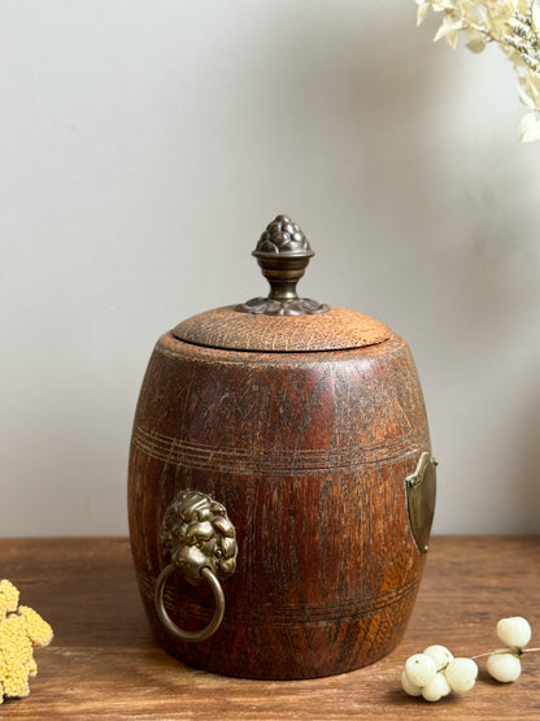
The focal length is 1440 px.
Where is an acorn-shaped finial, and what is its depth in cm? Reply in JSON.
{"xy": [282, 270], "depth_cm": 61.0}
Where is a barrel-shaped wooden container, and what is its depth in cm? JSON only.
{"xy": [281, 487], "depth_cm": 57.0}
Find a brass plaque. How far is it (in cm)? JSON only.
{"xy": [422, 499], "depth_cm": 60.7}
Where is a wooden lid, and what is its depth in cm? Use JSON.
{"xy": [282, 307], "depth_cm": 61.0}
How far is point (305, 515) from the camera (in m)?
0.572
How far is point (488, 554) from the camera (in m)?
0.737
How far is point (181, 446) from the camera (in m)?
0.585
